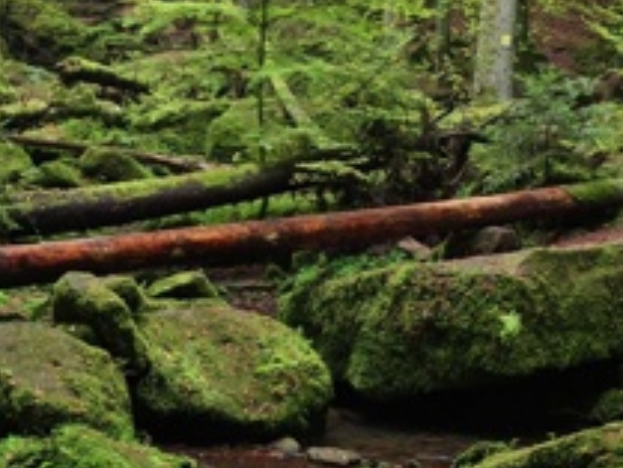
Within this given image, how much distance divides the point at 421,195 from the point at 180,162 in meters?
3.42

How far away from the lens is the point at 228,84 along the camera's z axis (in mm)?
19511

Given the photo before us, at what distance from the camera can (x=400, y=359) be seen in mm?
11061

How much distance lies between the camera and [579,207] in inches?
542

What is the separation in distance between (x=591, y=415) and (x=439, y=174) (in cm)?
518

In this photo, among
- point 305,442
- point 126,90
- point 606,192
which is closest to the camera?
point 305,442

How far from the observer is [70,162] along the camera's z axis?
16.1 meters

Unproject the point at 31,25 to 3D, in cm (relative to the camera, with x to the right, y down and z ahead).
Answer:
(-581, -433, 2491)

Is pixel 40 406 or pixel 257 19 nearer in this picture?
pixel 40 406

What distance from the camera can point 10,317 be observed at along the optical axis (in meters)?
10.6

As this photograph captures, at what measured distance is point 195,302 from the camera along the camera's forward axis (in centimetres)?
1178

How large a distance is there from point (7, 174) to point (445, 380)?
6.09 m

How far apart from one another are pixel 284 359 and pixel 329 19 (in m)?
6.24

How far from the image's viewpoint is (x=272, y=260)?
1537 cm

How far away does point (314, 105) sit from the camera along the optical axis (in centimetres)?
1608

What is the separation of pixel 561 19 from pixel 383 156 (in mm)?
13228

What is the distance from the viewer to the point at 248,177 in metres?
14.7

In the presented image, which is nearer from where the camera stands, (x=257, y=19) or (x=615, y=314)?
(x=615, y=314)

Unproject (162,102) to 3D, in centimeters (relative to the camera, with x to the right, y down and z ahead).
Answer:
(-226, -199, 1849)

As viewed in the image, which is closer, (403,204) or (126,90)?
(403,204)

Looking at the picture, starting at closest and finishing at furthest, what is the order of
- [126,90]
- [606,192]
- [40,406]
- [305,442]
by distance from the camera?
[40,406], [305,442], [606,192], [126,90]

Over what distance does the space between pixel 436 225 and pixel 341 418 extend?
105 inches

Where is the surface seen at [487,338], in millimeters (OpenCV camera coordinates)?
(1438, 859, 10674)
